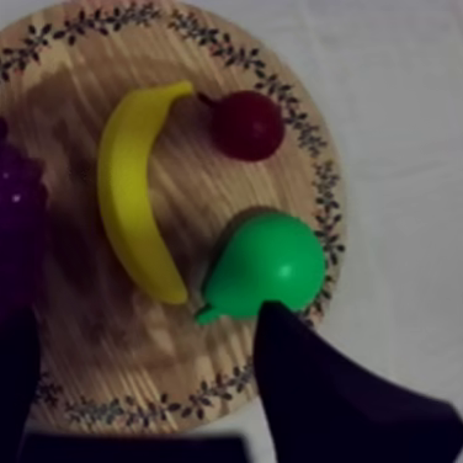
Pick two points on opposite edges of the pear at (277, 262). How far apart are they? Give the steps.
Real span ≈ 7.2 cm
Edge pixels: (210, 270), (324, 257)
Apparent span = √((324 - 210)² + (270 - 257)²) = 115 px
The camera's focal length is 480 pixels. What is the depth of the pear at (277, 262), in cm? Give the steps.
Depth = focal length × real span / apparent span = 480 × 7.2 / 115 = 30.1 cm
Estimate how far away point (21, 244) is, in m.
0.257
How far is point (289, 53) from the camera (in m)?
0.340
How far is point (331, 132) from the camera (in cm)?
34.7
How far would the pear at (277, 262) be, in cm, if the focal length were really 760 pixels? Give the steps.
Depth = focal length × real span / apparent span = 760 × 7.2 / 115 = 47.6 cm
